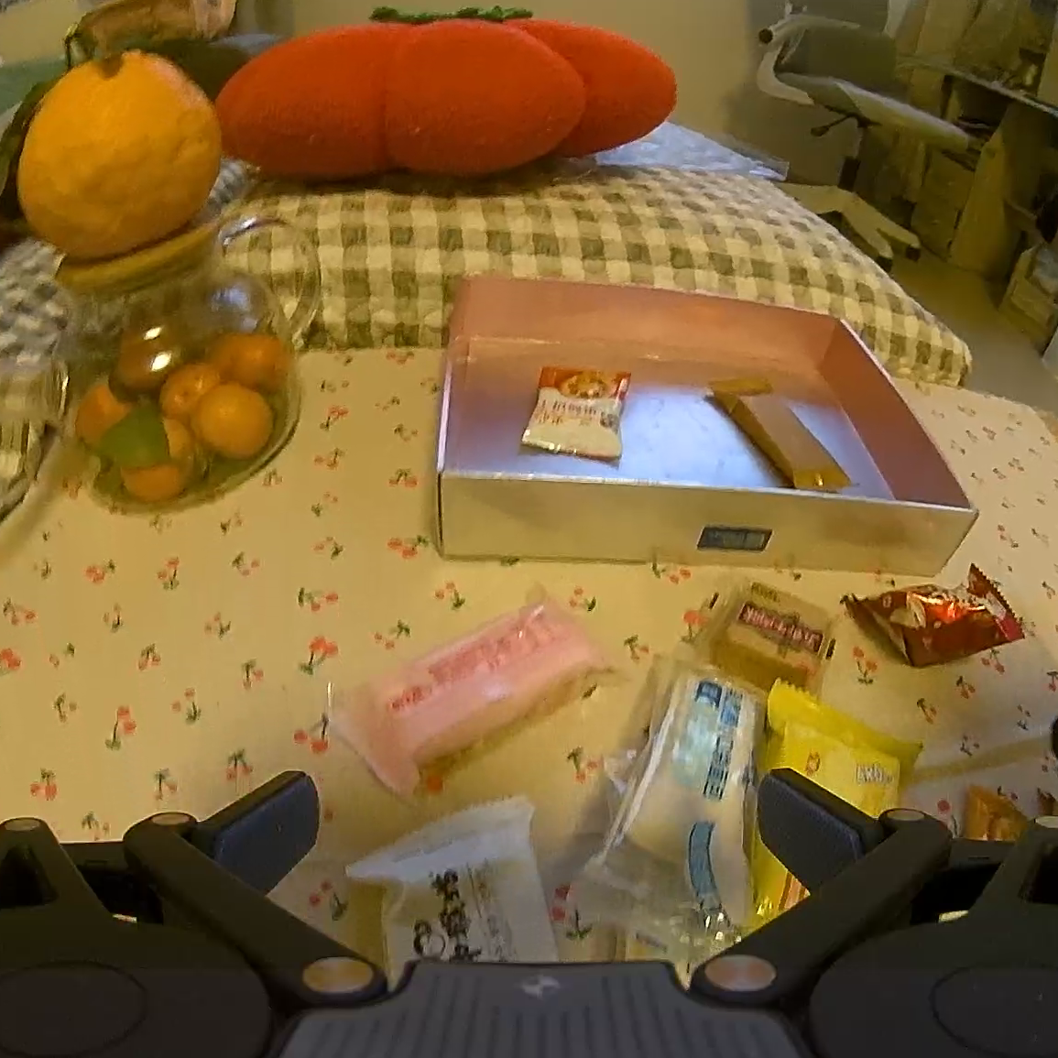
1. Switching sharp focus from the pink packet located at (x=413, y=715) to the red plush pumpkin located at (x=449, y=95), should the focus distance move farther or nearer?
farther
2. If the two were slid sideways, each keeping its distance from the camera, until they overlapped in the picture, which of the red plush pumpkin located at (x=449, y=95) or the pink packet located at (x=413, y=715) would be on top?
the pink packet
